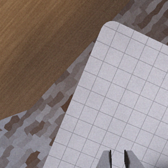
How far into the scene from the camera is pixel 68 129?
0.750 feet

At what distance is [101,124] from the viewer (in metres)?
0.223

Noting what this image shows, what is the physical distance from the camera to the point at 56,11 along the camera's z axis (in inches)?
18.09

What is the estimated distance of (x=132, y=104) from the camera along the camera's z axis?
0.717 ft

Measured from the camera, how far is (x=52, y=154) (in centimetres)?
23.1

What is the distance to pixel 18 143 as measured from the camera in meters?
1.099

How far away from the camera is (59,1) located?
1.428 feet
